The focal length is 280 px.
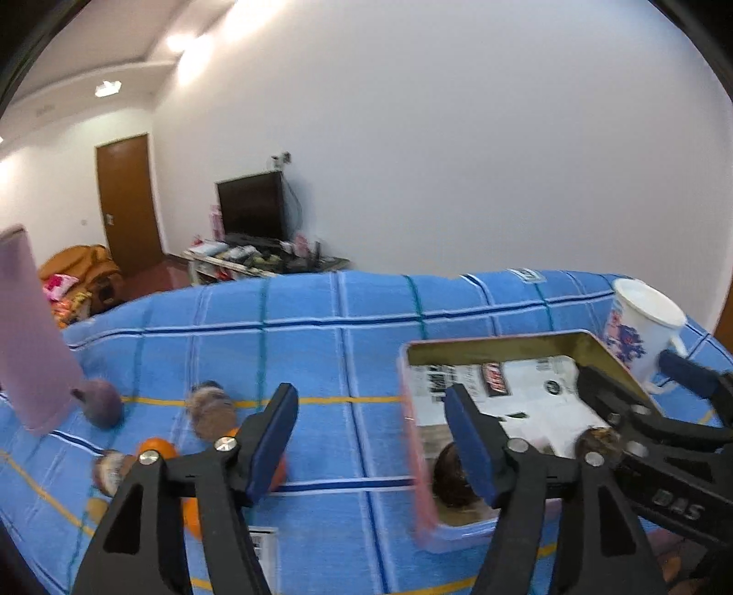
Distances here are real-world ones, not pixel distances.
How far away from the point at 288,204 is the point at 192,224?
1.776 meters

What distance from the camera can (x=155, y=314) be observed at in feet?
0.852

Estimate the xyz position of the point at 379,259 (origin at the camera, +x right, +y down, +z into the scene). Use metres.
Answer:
(0.054, -0.299, 1.480)

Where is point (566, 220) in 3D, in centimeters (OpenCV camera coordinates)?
(79.5, -38.3, 88.4)

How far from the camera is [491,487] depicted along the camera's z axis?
0.209 feet

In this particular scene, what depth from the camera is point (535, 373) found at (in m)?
0.235

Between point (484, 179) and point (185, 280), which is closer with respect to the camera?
point (484, 179)

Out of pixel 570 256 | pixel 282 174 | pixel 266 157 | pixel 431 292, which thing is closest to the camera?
pixel 431 292

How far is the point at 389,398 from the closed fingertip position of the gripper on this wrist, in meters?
0.106

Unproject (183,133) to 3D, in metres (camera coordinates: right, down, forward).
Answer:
(-2.013, -1.969, 2.071)

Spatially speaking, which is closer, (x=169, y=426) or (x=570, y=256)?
(x=169, y=426)

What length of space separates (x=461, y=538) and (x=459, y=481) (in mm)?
43

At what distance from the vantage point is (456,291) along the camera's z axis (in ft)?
0.937

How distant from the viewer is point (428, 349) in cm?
22.5

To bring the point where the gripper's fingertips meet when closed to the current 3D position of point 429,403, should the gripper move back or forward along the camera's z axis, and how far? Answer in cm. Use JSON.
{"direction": "forward", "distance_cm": 8.5}

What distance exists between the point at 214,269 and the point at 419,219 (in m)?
1.551

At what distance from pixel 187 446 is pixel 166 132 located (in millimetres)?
3989

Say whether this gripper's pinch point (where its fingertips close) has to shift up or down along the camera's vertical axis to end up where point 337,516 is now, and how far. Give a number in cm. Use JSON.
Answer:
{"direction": "down", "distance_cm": 8.6}

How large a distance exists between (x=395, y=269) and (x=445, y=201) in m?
0.452

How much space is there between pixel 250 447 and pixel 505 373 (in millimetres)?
230

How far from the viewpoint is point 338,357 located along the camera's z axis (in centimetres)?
25.6

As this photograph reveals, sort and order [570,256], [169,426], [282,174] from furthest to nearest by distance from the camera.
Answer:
[282,174] > [570,256] > [169,426]

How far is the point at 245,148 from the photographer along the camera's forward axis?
1.670 meters

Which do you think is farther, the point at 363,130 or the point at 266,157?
the point at 266,157

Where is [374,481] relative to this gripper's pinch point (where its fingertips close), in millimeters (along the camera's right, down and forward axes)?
(4, 73, 30)

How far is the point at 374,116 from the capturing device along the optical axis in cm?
112.6

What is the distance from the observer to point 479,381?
232 mm
